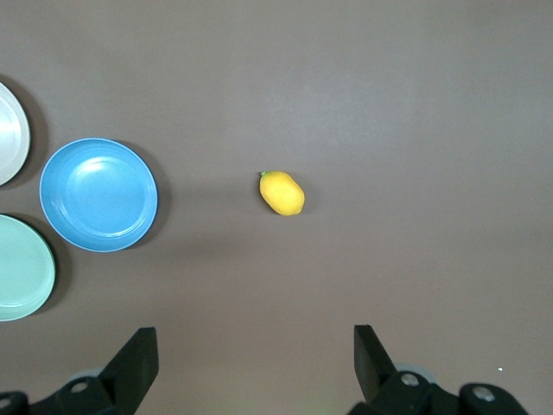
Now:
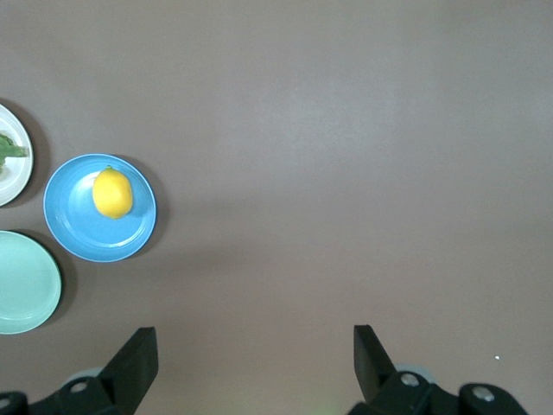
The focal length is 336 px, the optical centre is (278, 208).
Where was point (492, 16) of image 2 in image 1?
[523, 14]
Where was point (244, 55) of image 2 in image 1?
[259, 42]
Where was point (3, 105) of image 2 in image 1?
[1, 82]
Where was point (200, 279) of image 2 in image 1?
[200, 274]
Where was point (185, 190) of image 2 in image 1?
[189, 181]
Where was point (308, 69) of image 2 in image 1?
[325, 60]
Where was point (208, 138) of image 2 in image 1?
[216, 128]
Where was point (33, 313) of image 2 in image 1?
[25, 300]
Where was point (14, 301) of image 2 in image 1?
[5, 287]
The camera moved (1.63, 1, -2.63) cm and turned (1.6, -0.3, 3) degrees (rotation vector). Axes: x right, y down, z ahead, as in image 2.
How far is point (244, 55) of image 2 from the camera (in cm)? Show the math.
Same point in image 1: (259, 42)
Lens distortion: small
Without the rotation = (259, 42) rotated by (-1.6, 0.3, -3) degrees = (253, 55)
Shift in x = 253 - 244 = 9 px, too small to triangulate
Depth ≈ 60.1 cm
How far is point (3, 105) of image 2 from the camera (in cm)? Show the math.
Same point in image 1: (1, 82)
Lens distortion: small
Without the rotation = (1, 82) rotated by (-1.6, 0.3, -3) degrees = (1, 107)
Shift in x = 1 - 3 = -2 px, too small to triangulate
Depth ≈ 59.2 cm
